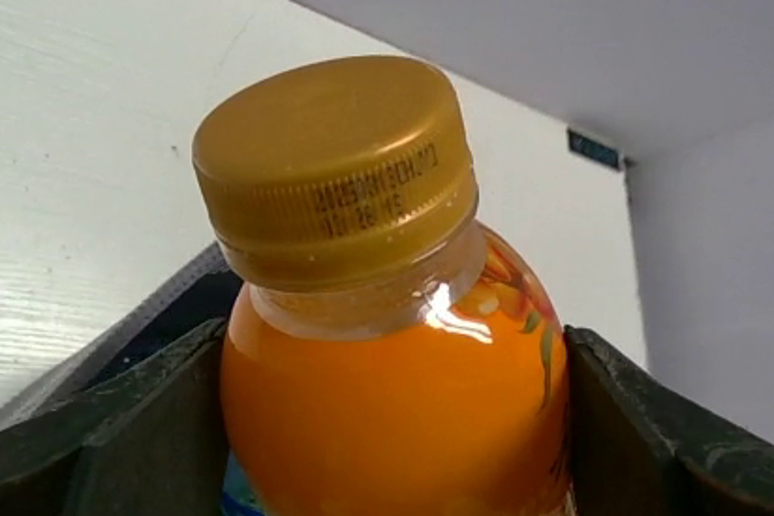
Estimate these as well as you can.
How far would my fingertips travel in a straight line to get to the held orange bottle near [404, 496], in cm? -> ~4.3 cm.
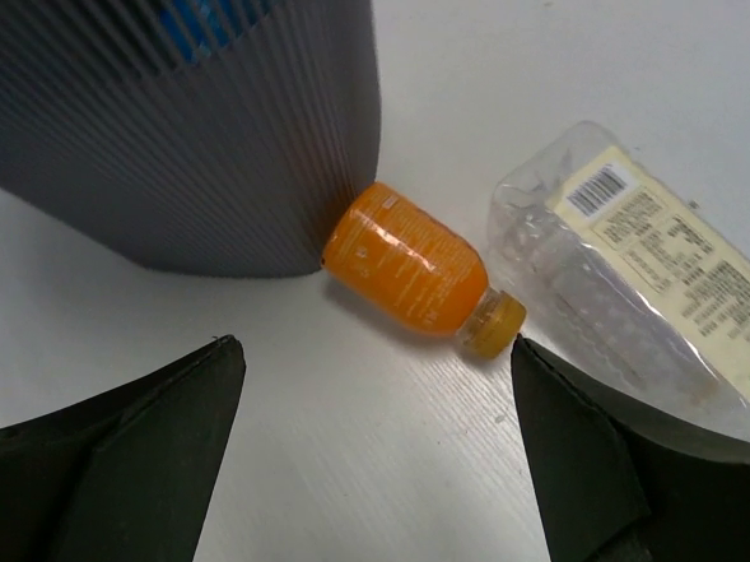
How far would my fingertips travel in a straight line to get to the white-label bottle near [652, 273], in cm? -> ~15.9 cm.
